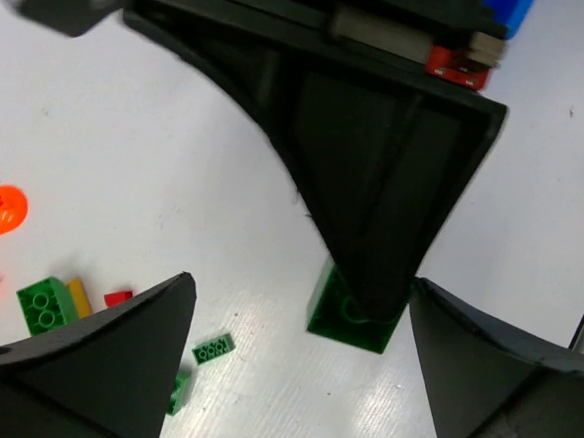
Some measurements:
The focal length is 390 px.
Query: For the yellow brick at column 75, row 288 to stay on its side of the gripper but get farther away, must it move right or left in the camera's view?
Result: Left
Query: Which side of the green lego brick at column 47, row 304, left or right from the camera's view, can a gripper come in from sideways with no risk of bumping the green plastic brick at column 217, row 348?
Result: Left
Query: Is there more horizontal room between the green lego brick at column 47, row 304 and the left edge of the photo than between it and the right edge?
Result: No
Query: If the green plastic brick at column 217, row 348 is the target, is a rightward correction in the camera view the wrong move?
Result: Yes
